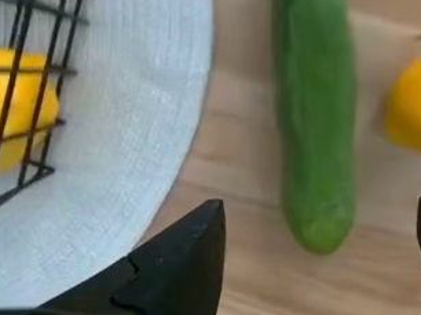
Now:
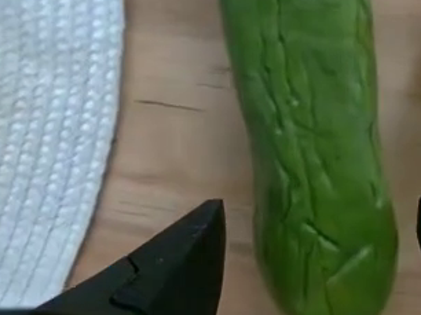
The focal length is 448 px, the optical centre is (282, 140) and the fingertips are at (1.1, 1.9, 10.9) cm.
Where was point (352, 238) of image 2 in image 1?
[334, 200]
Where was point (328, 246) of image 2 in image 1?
[322, 203]
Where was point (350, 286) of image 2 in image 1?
[330, 224]
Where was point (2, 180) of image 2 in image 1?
[121, 151]
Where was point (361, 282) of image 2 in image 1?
[336, 222]
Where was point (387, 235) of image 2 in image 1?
[351, 201]
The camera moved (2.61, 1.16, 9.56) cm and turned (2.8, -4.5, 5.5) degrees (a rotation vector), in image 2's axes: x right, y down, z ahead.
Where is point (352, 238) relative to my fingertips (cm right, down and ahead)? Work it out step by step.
In image 1: (334, 200)
Lens distortion: small
With the camera's turn undone = (334, 200) rotated by (-2.8, 4.5, -5.5) degrees = (377, 216)
Shift in x = 377 - 352 = 25 px
Pixels from centre = 377 - 282 = 95 px
Depth = (focal length * move right - pixels from centre * move ahead) / shift = (448 * 2.61 - 95 * 9.56) / 25 = (1169.28 - 908.2) / 25 = 261.08 / 25 = 10.4 cm
Right of the camera = (x - centre x) * depth / focal length = (352 - 282) * 10.4 / 448 = 1.6 cm
Down from the camera = (y - centre y) * depth / focal length = (238 - 140) * 10.4 / 448 = 2.3 cm
Offset = (right, down, depth) - fingertips = (1.6, 2.3, 10.4) - (1.1, 1.9, 10.9) = (0.5, 0.4, -0.5) cm
Between the fingers? yes
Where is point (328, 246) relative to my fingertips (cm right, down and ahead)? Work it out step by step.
In image 1: (322, 203)
Lens distortion: small
With the camera's turn undone = (322, 203) rotated by (-2.8, 4.5, -5.5) degrees = (365, 220)
Shift in x = 365 - 328 = 37 px
Pixels from centre = 365 - 282 = 83 px
Depth = (focal length * move right - pixels from centre * move ahead) / shift = (448 * 2.61 - 83 * 9.56) / 37 = (1169.28 - 793.48) / 37 = 375.8 / 37 = 10.2 cm
Right of the camera = (x - centre x) * depth / focal length = (328 - 282) * 10.2 / 448 = 1.0 cm
Down from the camera = (y - centre y) * depth / focal length = (246 - 140) * 10.2 / 448 = 2.4 cm
Offset = (right, down, depth) - fingertips = (1.0, 2.4, 10.2) - (1.1, 1.9, 10.9) = (-0.1, 0.5, -0.7) cm
Between the fingers? yes
